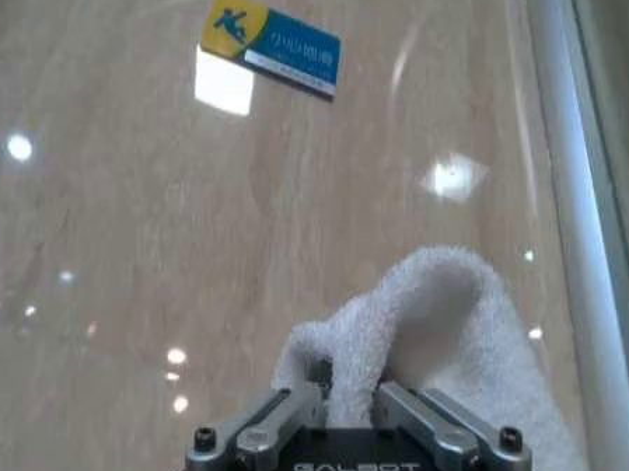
1. How far is the surface at (261, 366) located from the surface at (94, 7), in inches? Tell me briefly.
It comes to 10.5 in.
2. Range to the surface at (94, 7), in inches? Tell me briefly.
I'd estimate 14.9 in.
3. From the viewpoint of this shot, is the surface at (255, 373) under 7.6 in away?
No.
4. Find the real distance, not the image one, between the surface at (39, 152) and the surface at (255, 373). Give it in inches. Tell me briefly.
Close to 7.6 in.
5. Not the pixel distance, the real one: how far is the surface at (56, 180) from the surface at (73, 342), in inches? Tell me briefly.
3.6 in
6. In this picture, how far from the camera is the surface at (353, 379), in inches? Tell me briefly.
About 7.1 in.
7. The surface at (73, 342) — depth, in inches? Tell me briefly.
It's roughly 11.0 in from the lens.
